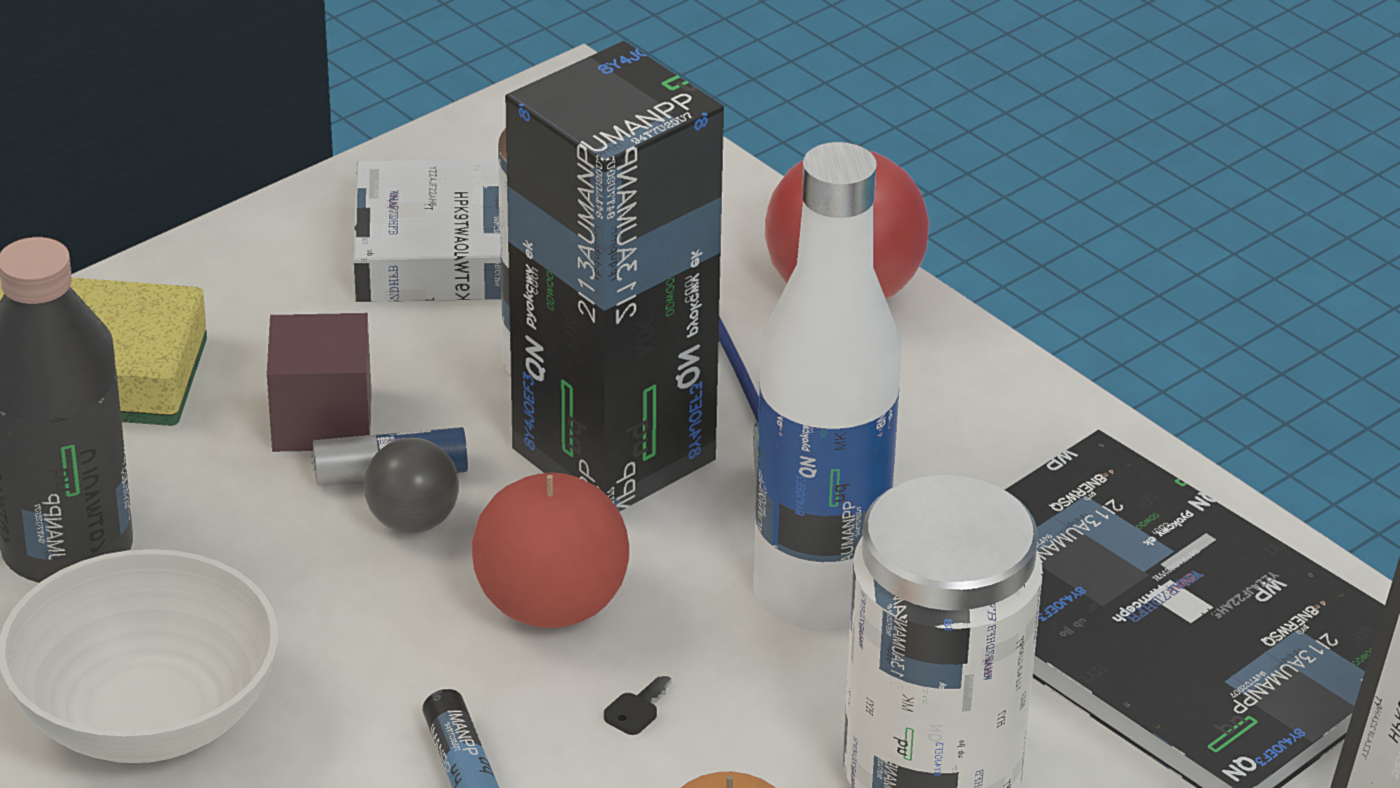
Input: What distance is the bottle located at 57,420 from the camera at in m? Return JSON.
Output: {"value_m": 1.62}
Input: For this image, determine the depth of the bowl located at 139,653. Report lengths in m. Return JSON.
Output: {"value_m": 1.64}
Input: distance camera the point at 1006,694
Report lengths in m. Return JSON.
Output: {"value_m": 1.53}
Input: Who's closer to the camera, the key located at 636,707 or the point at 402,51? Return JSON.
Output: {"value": "key located at 636,707"}
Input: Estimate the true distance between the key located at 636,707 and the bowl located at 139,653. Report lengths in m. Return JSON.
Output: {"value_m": 0.22}
